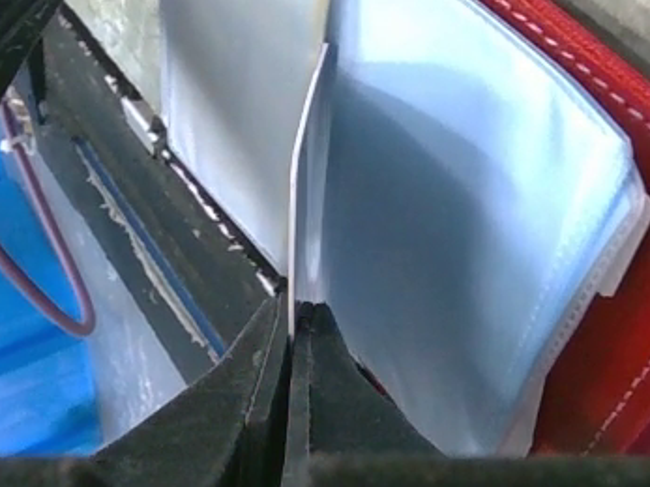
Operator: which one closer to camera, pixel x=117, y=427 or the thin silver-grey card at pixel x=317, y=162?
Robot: thin silver-grey card at pixel x=317, y=162
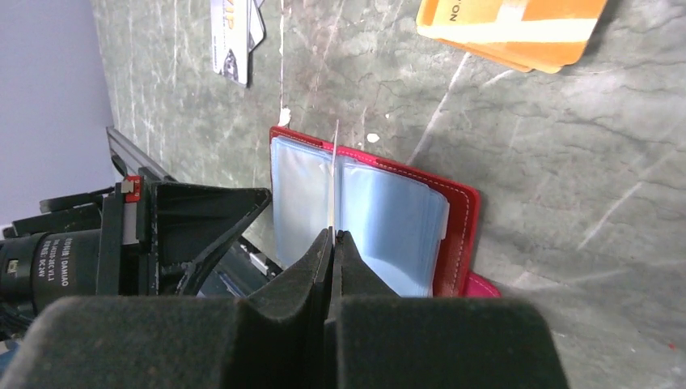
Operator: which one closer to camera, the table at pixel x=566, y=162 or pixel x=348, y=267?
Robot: pixel x=348, y=267
